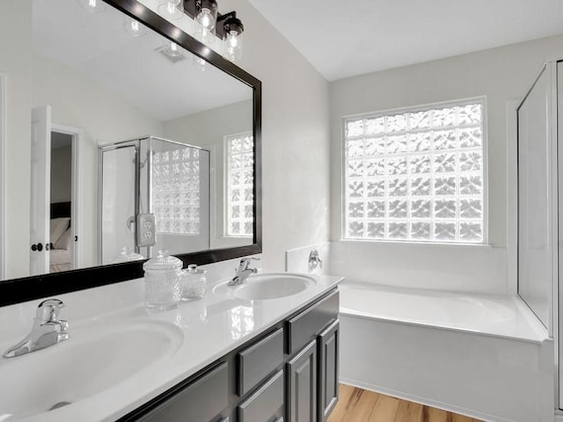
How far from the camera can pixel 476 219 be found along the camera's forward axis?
270 cm

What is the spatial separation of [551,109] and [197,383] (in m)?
2.18

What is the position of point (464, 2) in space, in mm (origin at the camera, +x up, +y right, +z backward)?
(1304, 1144, -2002)

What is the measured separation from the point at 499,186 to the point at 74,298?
2.93 m

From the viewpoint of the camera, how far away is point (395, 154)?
300 centimetres

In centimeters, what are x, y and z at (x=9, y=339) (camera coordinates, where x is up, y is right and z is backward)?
(-34, -73, -86)

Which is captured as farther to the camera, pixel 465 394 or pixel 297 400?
pixel 465 394

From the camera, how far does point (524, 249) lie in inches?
91.0

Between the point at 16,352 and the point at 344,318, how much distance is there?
1.83m

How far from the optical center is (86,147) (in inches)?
42.9

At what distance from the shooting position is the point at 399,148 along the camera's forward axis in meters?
2.99

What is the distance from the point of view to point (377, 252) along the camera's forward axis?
301 centimetres

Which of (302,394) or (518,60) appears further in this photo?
(518,60)

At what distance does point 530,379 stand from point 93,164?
2.36 metres

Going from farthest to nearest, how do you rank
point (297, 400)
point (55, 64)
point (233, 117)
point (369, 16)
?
point (369, 16), point (233, 117), point (297, 400), point (55, 64)

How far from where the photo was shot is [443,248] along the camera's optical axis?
2759 millimetres

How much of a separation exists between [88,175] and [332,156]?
2.50 meters

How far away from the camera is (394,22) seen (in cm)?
221

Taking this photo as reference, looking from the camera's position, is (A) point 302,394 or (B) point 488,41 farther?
(B) point 488,41

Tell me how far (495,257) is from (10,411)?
300cm

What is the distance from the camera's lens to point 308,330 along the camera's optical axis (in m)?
1.37

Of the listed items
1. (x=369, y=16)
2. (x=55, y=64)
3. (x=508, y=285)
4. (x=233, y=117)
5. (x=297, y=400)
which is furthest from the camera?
(x=508, y=285)

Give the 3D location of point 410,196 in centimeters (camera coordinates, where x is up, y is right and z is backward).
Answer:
(14, 118, -293)
